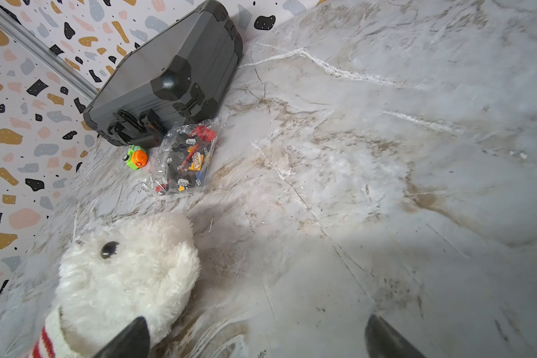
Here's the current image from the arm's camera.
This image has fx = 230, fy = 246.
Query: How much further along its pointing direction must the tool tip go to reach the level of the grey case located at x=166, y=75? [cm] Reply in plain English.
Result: Close to 31.2 centimeters.
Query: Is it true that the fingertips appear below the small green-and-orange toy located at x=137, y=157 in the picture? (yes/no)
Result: Yes.
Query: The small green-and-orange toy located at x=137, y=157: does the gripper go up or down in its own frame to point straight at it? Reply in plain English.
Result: Move down.
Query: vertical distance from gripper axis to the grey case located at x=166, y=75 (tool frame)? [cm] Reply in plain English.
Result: Nudge it 8.4 centimeters up.
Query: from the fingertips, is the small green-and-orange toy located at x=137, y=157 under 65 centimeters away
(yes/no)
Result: yes
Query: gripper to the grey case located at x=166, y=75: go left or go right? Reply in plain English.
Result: For the grey case located at x=166, y=75, it's left.
